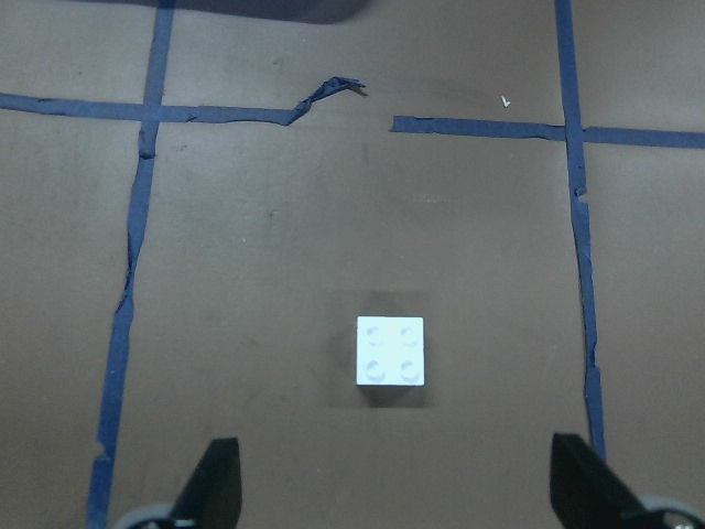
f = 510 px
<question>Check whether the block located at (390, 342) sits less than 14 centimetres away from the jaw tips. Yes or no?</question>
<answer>yes</answer>
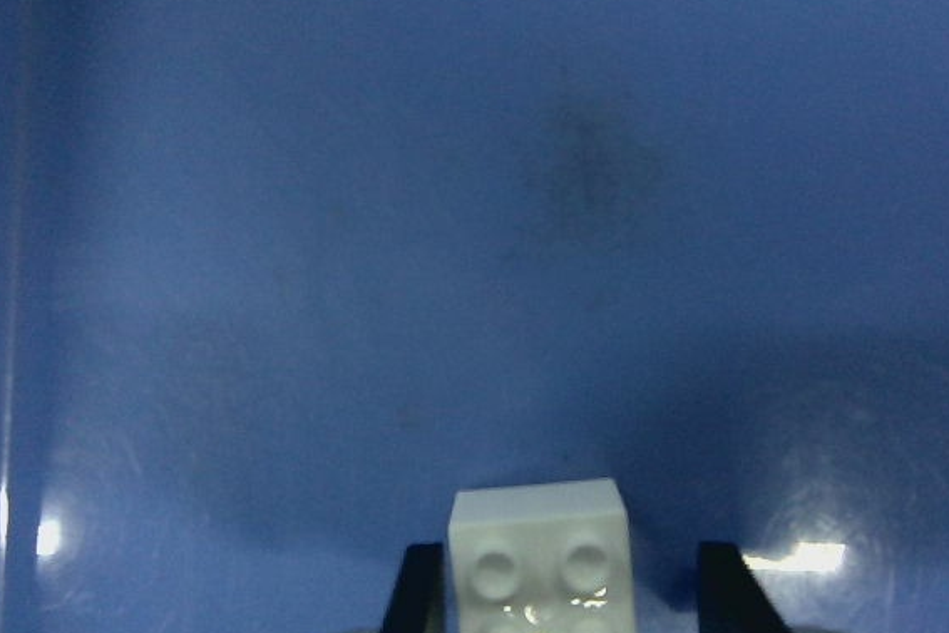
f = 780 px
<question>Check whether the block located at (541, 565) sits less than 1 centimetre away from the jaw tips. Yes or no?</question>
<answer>no</answer>
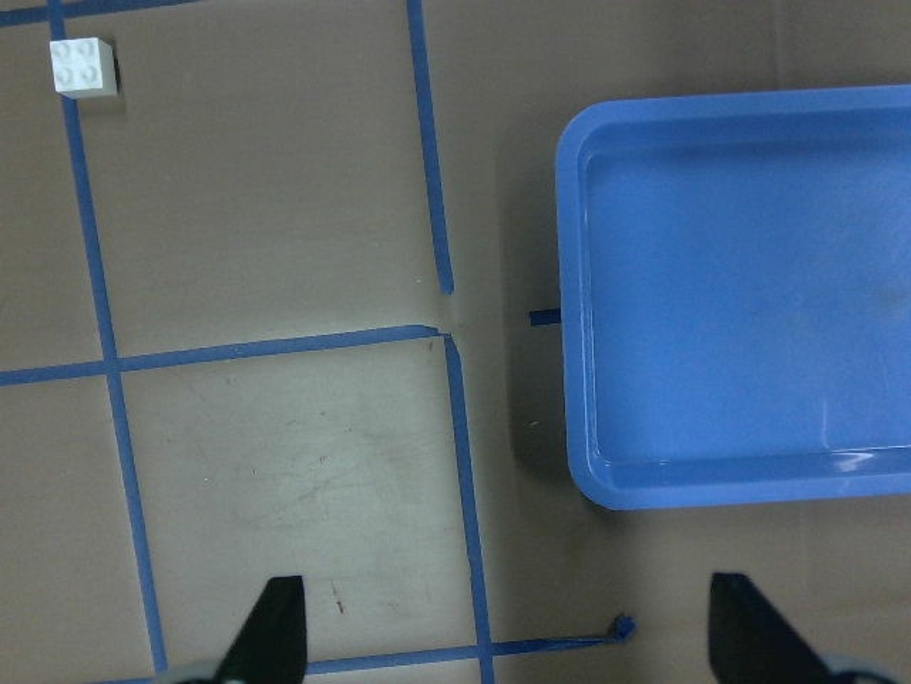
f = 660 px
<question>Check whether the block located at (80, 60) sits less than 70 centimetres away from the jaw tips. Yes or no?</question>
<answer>yes</answer>
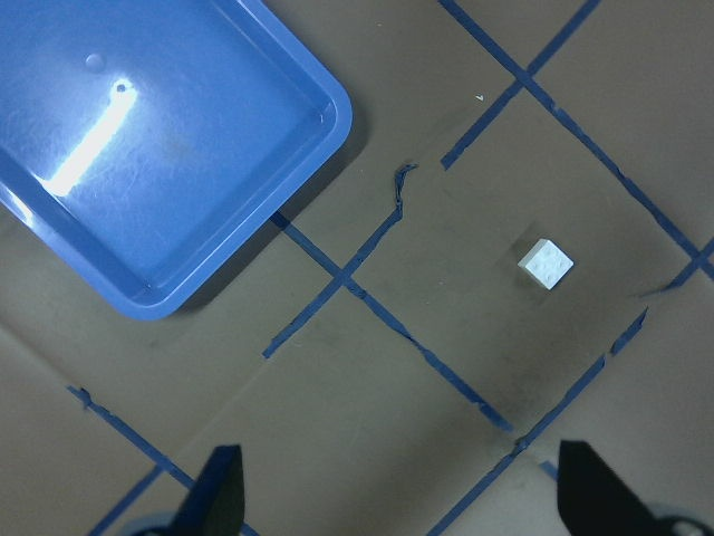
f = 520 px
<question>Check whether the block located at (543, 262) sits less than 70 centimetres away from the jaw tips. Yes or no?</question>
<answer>yes</answer>
